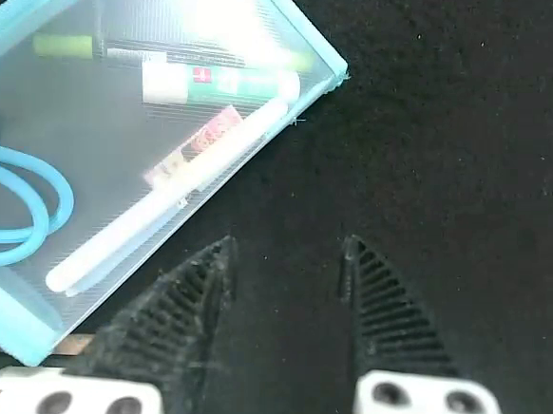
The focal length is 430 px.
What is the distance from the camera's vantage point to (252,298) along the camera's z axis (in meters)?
0.240

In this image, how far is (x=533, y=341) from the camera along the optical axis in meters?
0.297

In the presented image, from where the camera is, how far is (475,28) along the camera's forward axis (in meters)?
0.289

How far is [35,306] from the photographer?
206mm

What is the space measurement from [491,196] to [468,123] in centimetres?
5.0

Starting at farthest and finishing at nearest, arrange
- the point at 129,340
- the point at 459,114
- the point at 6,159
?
1. the point at 459,114
2. the point at 6,159
3. the point at 129,340

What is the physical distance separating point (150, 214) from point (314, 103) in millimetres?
115

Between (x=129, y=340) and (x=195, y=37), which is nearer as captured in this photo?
(x=129, y=340)

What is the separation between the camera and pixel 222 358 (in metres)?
0.235

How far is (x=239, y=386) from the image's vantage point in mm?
237

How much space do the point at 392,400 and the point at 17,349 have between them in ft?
0.628

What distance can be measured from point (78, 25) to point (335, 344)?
8.73 inches

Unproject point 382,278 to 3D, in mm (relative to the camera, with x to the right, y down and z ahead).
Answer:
(27, 18, 111)

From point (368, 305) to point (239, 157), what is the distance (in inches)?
5.74

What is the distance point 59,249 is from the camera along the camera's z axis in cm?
21.0

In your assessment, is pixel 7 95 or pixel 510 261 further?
pixel 510 261

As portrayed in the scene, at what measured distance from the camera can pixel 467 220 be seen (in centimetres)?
28.3

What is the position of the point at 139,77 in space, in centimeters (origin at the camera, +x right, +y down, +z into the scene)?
(-7.2, -6.8, 22.3)

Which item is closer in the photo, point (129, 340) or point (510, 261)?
point (129, 340)

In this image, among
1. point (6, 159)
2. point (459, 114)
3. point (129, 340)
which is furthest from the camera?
point (459, 114)

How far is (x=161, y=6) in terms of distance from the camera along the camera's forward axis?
0.227 meters

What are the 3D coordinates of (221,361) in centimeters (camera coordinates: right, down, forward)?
(-2.9, 8.3, 23.5)

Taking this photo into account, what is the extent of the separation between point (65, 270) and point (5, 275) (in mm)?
28
